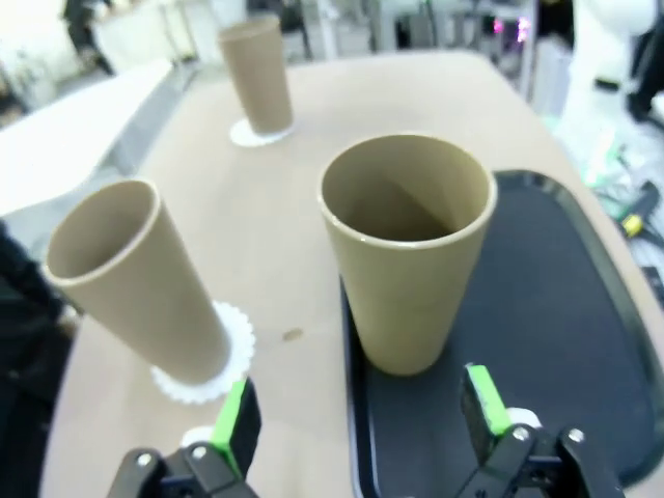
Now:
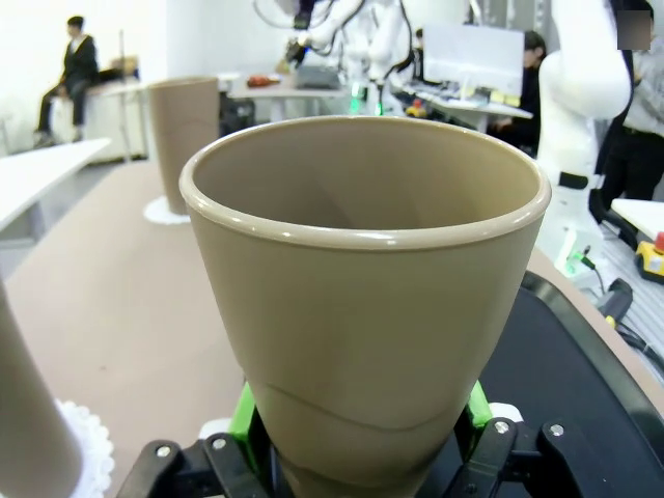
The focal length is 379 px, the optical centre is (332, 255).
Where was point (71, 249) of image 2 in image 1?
[174, 179]
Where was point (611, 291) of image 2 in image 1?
[642, 190]
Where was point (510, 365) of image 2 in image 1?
[526, 255]
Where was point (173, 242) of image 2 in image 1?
[263, 161]
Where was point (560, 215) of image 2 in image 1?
[597, 114]
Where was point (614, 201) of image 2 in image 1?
[654, 100]
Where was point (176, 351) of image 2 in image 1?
[286, 251]
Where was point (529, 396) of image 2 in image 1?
[537, 280]
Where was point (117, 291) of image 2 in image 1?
[228, 210]
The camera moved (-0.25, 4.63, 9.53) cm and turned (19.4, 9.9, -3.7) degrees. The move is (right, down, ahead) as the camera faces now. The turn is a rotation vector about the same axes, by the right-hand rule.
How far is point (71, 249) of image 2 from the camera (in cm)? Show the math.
In image 1: (174, 179)
Lens distortion: too large to triangulate
Estimated depth ≈ 35.8 cm
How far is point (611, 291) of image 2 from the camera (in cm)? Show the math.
In image 1: (642, 190)
Lens distortion: too large to triangulate
Estimated depth ≈ 50.2 cm
